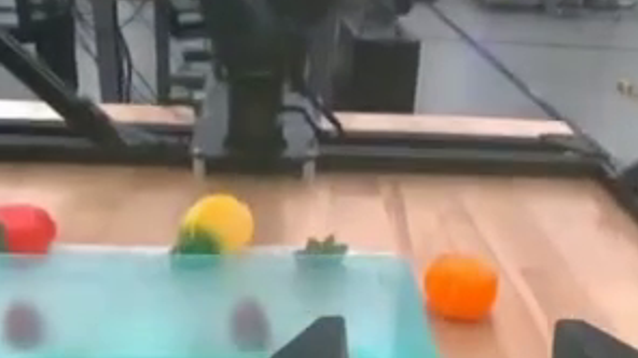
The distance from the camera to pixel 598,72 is 456.0 centimetres.
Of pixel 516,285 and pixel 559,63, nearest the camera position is pixel 516,285.
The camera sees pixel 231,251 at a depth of 51.3 centimetres.
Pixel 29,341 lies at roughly 41.9 centimetres from the camera.
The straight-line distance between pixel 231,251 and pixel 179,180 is 18.6 centimetres.
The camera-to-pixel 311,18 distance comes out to 48.1 centimetres.
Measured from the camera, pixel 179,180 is 67.8 centimetres away.
